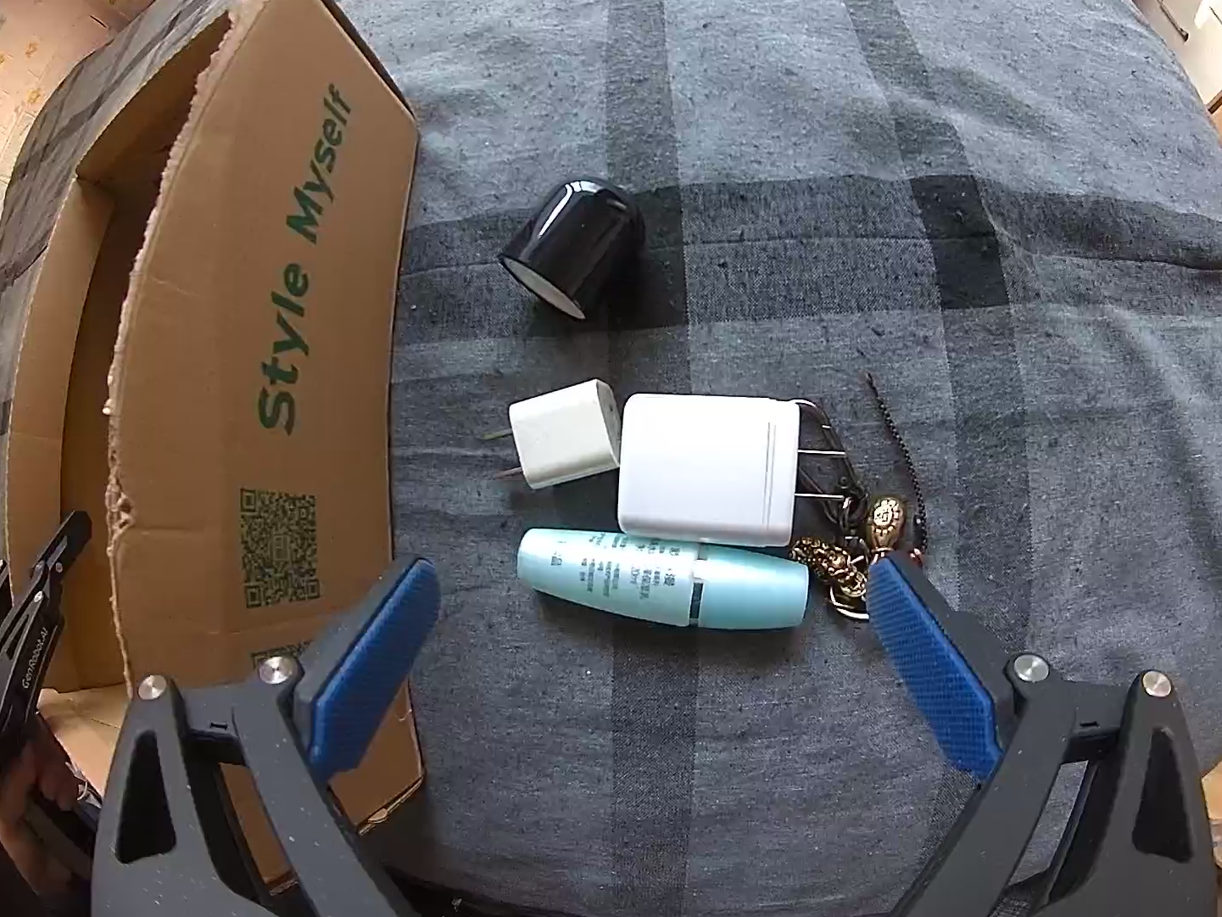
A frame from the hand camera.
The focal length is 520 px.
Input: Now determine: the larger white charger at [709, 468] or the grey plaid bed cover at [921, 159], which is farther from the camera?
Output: The grey plaid bed cover
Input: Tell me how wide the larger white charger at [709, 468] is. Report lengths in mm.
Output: About 49 millimetres
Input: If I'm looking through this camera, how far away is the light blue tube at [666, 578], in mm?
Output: About 140 millimetres
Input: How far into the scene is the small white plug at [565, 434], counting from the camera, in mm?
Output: About 151 millimetres
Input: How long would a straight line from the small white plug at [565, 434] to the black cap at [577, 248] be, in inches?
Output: About 2.2 inches
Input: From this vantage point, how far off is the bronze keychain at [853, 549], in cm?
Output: About 15.1 centimetres
